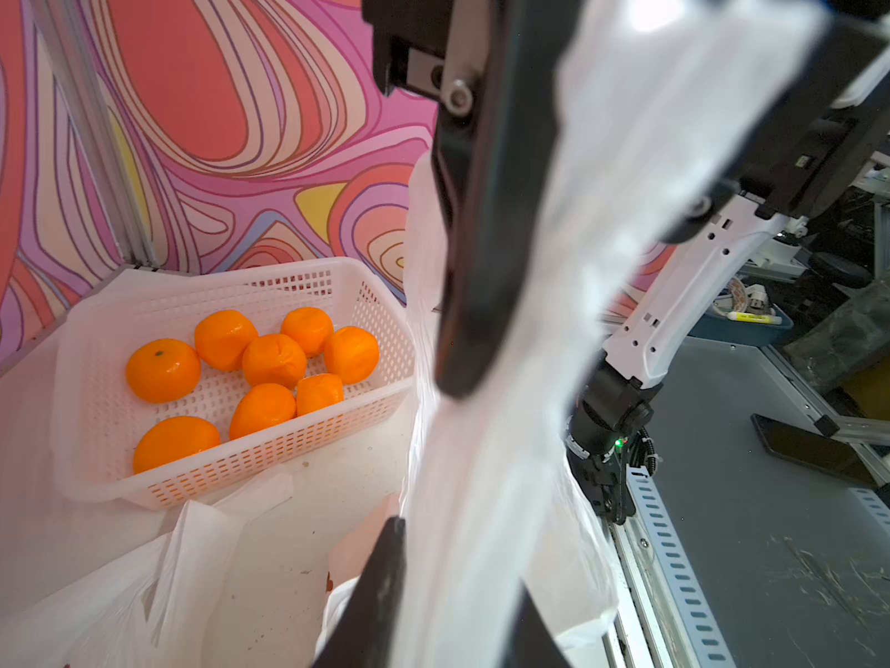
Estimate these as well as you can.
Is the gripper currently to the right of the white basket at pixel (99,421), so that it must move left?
yep

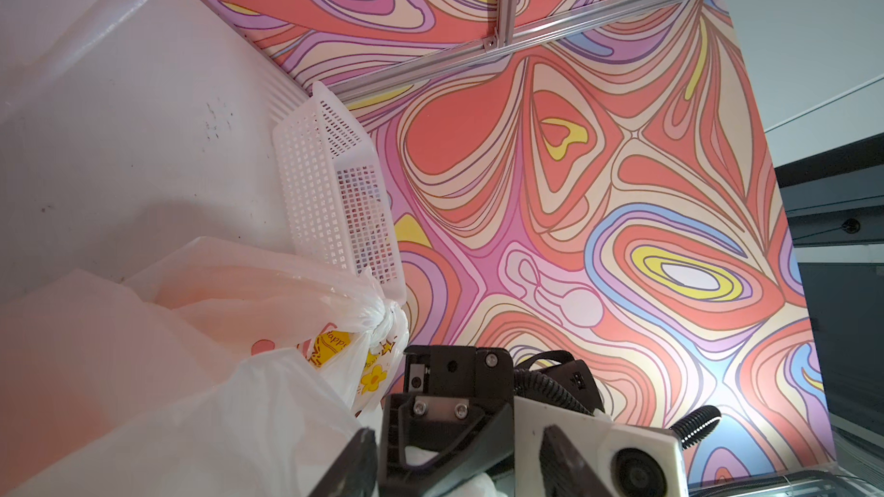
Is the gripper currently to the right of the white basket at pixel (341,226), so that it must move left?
yep

